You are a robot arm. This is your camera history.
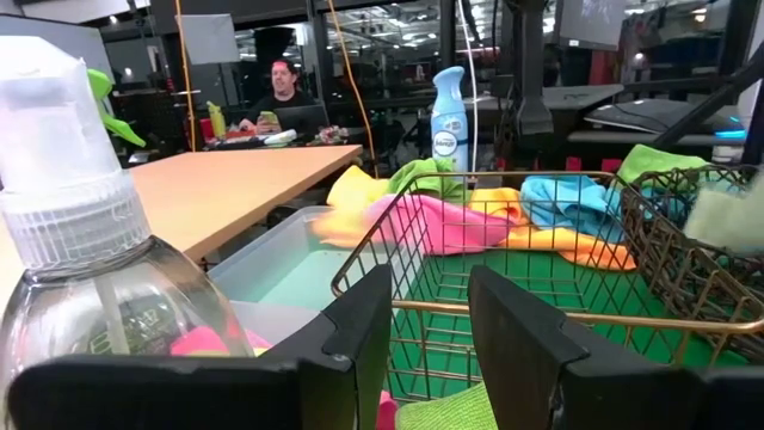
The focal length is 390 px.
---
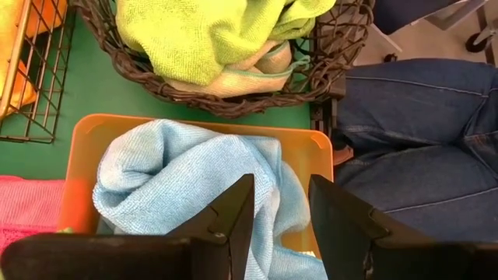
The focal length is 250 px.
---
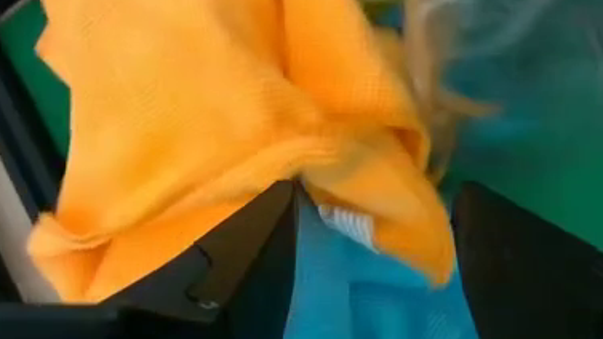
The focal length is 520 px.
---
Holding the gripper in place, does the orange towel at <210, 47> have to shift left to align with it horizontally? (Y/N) N
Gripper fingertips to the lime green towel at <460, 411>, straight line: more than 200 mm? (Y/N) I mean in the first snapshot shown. N
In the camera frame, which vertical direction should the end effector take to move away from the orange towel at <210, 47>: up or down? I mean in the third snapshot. down
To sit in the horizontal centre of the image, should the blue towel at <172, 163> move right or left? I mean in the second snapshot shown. right
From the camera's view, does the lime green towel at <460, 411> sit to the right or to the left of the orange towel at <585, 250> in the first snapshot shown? left
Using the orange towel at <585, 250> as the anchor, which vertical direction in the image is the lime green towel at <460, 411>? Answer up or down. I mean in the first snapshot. down
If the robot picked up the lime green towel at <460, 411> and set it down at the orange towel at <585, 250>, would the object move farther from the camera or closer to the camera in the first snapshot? farther
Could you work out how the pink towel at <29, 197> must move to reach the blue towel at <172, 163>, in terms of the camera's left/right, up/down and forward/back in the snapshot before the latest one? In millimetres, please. right: 146, then up: 36, then back: 32
